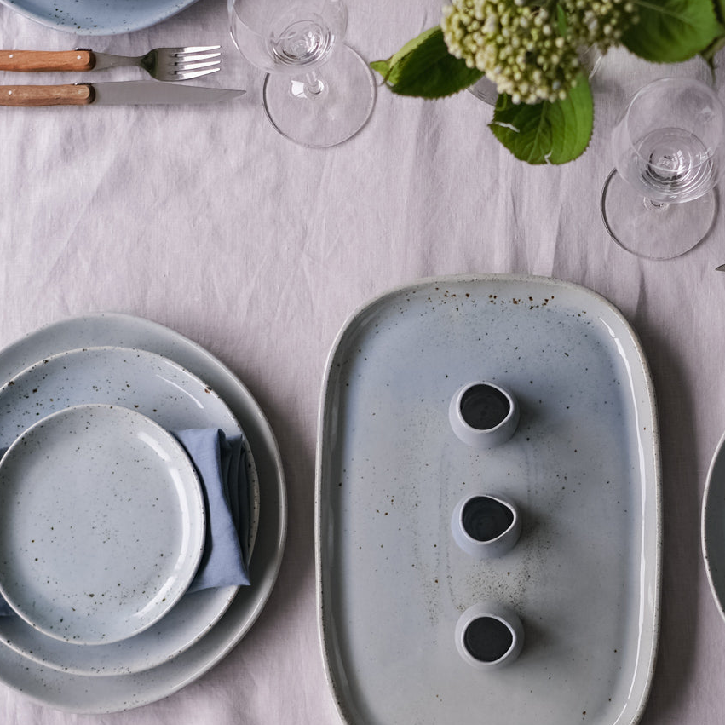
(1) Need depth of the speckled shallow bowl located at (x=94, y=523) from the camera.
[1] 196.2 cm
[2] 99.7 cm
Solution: 2
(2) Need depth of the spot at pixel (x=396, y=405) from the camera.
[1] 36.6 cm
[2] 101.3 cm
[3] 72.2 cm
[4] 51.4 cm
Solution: 2
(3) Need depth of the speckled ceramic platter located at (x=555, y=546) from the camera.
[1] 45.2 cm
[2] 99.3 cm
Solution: 2
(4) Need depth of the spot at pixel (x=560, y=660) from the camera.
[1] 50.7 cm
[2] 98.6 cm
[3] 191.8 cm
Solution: 2
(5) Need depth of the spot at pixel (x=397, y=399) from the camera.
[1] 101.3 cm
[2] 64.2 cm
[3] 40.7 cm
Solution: 1
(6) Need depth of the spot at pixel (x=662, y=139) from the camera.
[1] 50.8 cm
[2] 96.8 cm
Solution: 2
